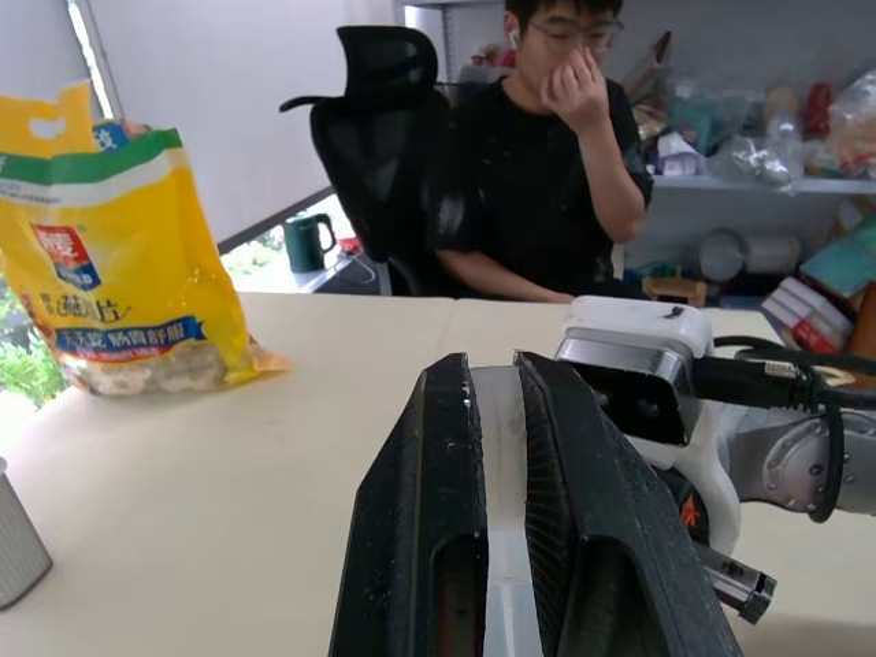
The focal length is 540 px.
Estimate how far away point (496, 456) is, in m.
0.09
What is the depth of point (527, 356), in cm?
9.6
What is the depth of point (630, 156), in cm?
97.9
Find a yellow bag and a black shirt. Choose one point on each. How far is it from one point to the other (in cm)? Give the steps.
Yellow bag: pixel (111, 263), depth ~ 45.0 cm
Black shirt: pixel (509, 192), depth ~ 97.8 cm
Offset in the image plane ~ 45.3 cm
Depth offset = 97.8 - 45.0 = 52.8 cm
Straight-line distance = sqrt(offset in the image plane**2 + depth offset**2) = sqrt(45.3**2 + 52.8**2) = 69.6 cm
